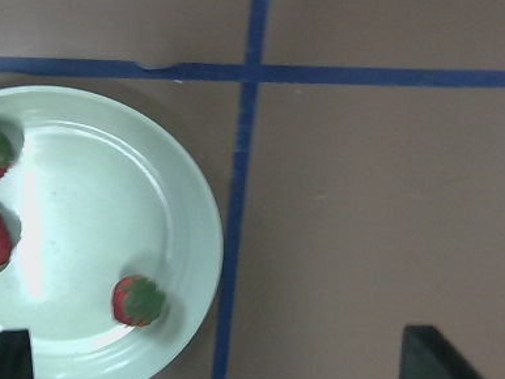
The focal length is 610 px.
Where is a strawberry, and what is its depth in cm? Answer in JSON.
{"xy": [136, 296], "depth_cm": 35.1}
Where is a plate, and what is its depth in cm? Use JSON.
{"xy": [104, 200], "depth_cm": 35.4}
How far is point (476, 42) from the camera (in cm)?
33.7
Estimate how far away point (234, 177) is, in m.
0.359
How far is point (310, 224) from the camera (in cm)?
37.1
